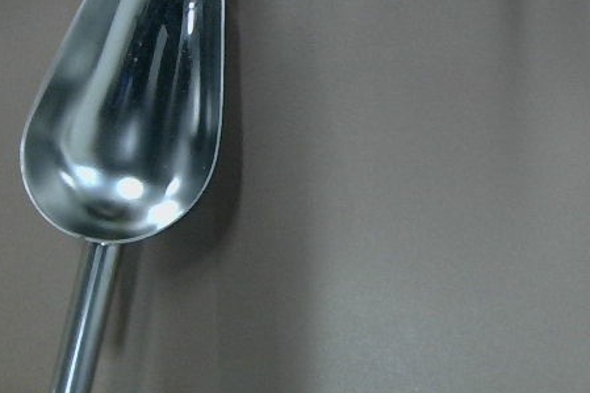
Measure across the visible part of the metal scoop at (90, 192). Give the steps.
True size ≈ 7.7 cm
Opposite edges: (21, 164), (169, 225)
Size in the image = sqrt((169 - 21)^2 + (225 - 164)^2) = 160 px
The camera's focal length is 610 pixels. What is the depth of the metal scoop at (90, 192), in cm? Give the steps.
Distance = focal length * true size / size in the image = 610 * 7.7 / 160 = 29.4 cm
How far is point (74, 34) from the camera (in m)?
0.308
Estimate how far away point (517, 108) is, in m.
0.328
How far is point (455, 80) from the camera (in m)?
0.329
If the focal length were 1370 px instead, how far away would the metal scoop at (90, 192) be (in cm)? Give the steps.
Distance = focal length * true size / size in the image = 1370 * 7.7 / 160 = 65.9 cm
